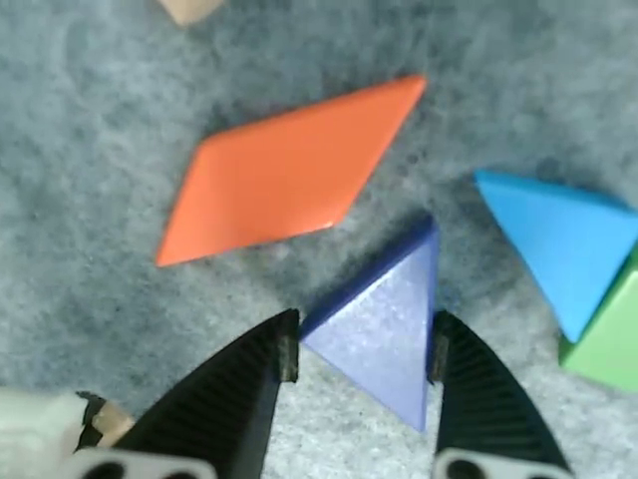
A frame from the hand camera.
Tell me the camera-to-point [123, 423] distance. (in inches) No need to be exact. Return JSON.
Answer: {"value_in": 6}
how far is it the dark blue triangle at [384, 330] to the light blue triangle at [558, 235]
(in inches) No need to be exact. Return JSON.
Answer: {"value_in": 2}
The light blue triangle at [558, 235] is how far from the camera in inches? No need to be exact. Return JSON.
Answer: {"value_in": 4}
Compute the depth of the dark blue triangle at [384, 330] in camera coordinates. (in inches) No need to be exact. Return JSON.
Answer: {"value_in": 4}
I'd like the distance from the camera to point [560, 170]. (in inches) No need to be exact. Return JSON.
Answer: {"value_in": 4}
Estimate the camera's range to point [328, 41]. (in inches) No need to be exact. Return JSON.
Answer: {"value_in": 4}
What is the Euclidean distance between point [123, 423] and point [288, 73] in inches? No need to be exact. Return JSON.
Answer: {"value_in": 5}
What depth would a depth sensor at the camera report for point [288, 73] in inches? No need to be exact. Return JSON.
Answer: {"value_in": 4}
